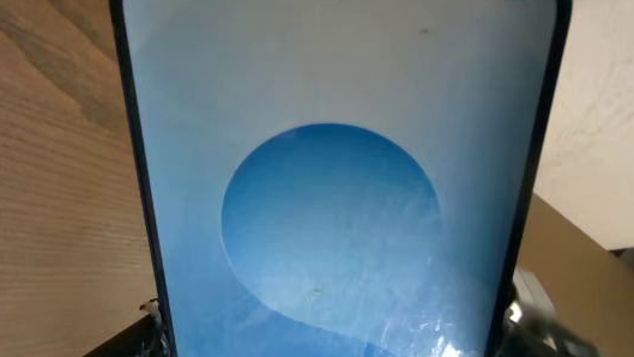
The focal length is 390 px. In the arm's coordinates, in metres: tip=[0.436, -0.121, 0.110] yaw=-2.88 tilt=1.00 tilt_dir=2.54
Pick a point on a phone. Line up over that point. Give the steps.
Phone: at (338, 103)
Spot straight below the gripper: (330, 338)
Gap right in the picture ≈ 0.027 m
Gap up in the picture ≈ 0.043 m
Picture right, in the arm's axes = (cos(yaw), sin(yaw)) = (cos(-2.88), sin(-2.88)) = (-0.966, -0.259)
Picture up, in the arm's axes = (-sin(yaw), cos(yaw)) = (0.259, -0.966)
Move = gap right × picture right + gap up × picture up = 0.027 × (-0.966, -0.259) + 0.043 × (0.259, -0.966) = (-0.015, -0.049) m
Goal = tip + move = (0.436, -0.121) + (-0.015, -0.049) = (0.421, -0.170) m
Distance to move = √((-0.015)² + (-0.049)²) = 0.051 m
Lined up before the move (within 0.02 m)? 0.051 ≥ 0.02, so no
